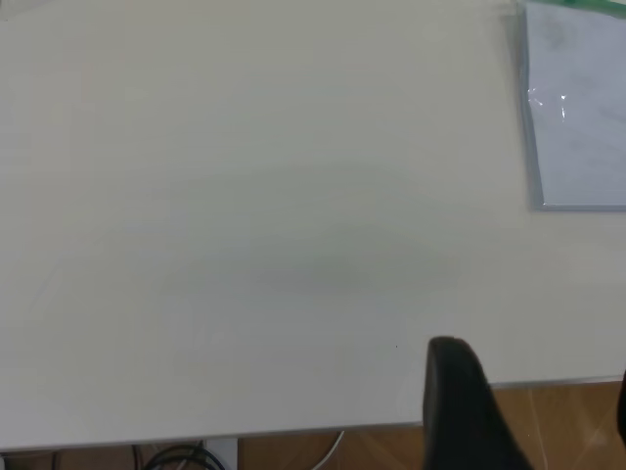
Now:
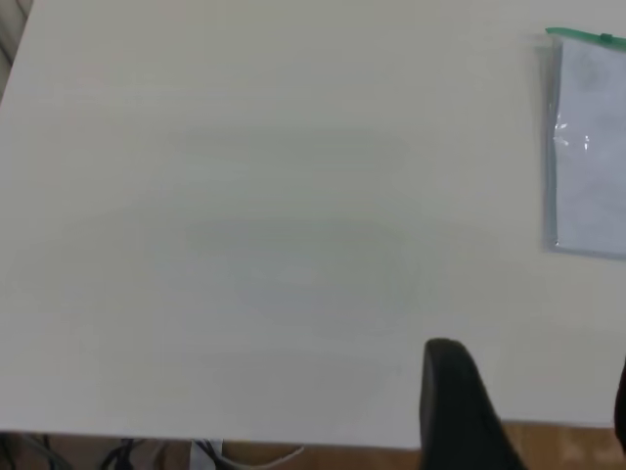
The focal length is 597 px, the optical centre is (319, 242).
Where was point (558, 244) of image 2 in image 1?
[545, 204]
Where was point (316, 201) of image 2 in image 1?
[296, 188]
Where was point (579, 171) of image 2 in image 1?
[558, 130]
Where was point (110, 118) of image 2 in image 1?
[81, 130]
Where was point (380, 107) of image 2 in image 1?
[351, 90]
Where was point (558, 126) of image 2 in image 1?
[529, 90]
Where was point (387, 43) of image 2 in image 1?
[352, 28]
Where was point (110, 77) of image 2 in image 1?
[77, 90]
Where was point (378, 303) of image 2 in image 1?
[369, 281]
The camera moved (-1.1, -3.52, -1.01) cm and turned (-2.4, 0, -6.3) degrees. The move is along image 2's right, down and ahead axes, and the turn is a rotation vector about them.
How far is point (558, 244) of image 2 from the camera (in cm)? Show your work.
Match in image 1: (545, 204)
Lens distortion: small
Without the rotation = (545, 204) rotated by (2.4, 0, 6.3) degrees = (550, 204)
Disparity in y = 204 - 244 = -40 px
Pixels from centre = 204 - 242 = -38 px
Depth = (focal length × move down - pixels from centre × move ahead) / disparity = (597 × (-3.52) - (-38) × (-1.01)) / (-40) = (-2101.44 - 38.38) / (-40) = -2139.82 / (-40) = 53.5 cm
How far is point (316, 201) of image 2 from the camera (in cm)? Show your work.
Match in image 1: (296, 188)
Lens distortion: small
Without the rotation = (296, 188) rotated by (2.4, 0, 6.3) degrees = (303, 161)
Disparity in y = 161 - 201 = -40 px
Pixels from centre = 161 - 242 = -81 px
Depth = (focal length × move down - pixels from centre × move ahead) / disparity = (597 × (-3.52) - (-81) × (-1.01)) / (-40) = (-2101.44 - 81.81) / (-40) = -2183.25 / (-40) = 54.6 cm
